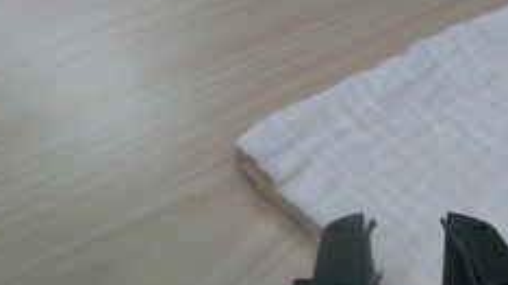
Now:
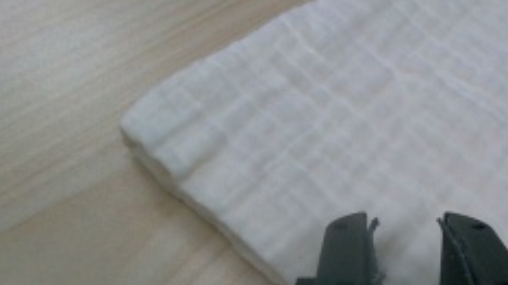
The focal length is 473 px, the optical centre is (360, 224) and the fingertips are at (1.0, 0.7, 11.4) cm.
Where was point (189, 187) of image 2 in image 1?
[284, 191]
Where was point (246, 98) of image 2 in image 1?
[324, 134]
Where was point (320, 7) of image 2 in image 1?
[378, 73]
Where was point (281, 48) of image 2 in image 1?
[350, 100]
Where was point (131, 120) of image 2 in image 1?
[244, 142]
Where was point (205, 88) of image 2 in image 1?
[296, 124]
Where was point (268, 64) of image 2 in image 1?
[340, 110]
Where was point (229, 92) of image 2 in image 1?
[312, 128]
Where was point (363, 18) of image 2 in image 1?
[410, 83]
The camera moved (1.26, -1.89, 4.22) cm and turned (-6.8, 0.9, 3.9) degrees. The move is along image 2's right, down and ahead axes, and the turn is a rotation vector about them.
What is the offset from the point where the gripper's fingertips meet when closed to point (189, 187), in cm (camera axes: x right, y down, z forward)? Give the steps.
Match in image 1: (284, 191)
Lens distortion: small
Corrected for the turn = (284, 191) rotated by (6.8, -0.9, -3.9) degrees = (271, 139)
Parallax in x = 271 - 189 = 82 px
Pixels from centre = 271 - 360 = -89 px
Depth = (focal length * move right - pixels from centre * move ahead) / parallax = (473 * 1.26 - (-89) * 4.22) / 82 = (595.98 - (-375.58)) / 82 = 971.56 / 82 = 11.8 cm
Right of the camera = (x - centre x) * depth / focal length = (189 - 360) * 11.8 / 473 = -4.3 cm
Down from the camera = (y - centre y) * depth / focal length = (187 - 224) * 11.8 / 473 = -0.9 cm
Offset = (right, down, depth) - fingertips = (-4.3, -0.9, 11.8) - (1.0, 0.7, 11.4) = (-5.3, -1.6, 0.4) cm
Between the fingers? no
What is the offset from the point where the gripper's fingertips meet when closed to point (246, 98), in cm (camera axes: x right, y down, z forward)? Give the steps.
Match in image 1: (324, 134)
Lens distortion: small
Corrected for the turn = (324, 134) rotated by (6.8, -0.9, -3.9) degrees = (307, 77)
Parallax in x = 307 - 246 = 61 px
Pixels from centre = 307 - 360 = -53 px
Depth = (focal length * move right - pixels from centre * move ahead) / parallax = (473 * 1.26 - (-53) * 4.22) / 61 = (595.98 - (-223.66)) / 61 = 819.64 / 61 = 13.4 cm
Right of the camera = (x - centre x) * depth / focal length = (246 - 360) * 13.4 / 473 = -3.2 cm
Down from the camera = (y - centre y) * depth / focal length = (98 - 224) * 13.4 / 473 = -3.6 cm
Offset = (right, down, depth) - fingertips = (-3.2, -3.6, 13.4) - (1.0, 0.7, 11.4) = (-4.2, -4.3, 2.0) cm
Between the fingers? no
